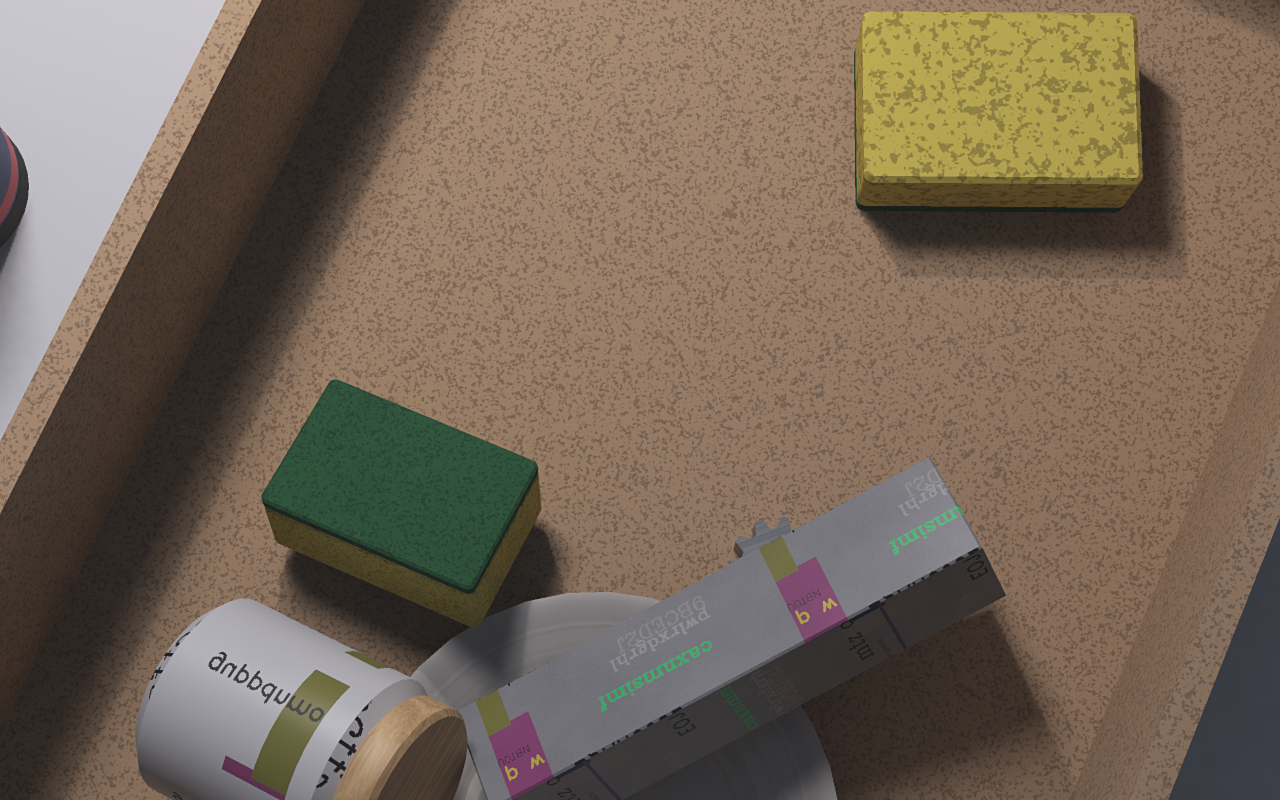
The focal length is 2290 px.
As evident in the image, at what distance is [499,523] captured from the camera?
826 mm

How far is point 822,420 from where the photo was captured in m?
0.887

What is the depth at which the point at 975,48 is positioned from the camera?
2.869ft

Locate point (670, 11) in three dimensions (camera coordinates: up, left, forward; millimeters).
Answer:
(156, -12, 921)

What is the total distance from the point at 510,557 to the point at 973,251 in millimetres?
219

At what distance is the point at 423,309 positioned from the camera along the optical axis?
89.7 cm

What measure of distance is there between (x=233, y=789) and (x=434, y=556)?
108 millimetres

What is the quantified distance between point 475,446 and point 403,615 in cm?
7.8

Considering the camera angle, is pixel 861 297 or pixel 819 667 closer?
pixel 819 667

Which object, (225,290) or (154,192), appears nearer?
(154,192)

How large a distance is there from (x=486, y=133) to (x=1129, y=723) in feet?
1.107

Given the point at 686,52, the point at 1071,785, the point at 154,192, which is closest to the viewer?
the point at 154,192

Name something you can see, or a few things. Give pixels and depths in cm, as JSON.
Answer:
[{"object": "box", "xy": [736, 647], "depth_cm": 80.0}]

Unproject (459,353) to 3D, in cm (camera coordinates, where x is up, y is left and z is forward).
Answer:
(1.8, 7.0, 89.3)

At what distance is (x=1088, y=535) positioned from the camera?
34.54 inches

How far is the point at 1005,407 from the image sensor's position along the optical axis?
2.912ft

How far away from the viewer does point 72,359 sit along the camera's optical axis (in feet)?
2.537

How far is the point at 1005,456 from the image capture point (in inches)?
34.79
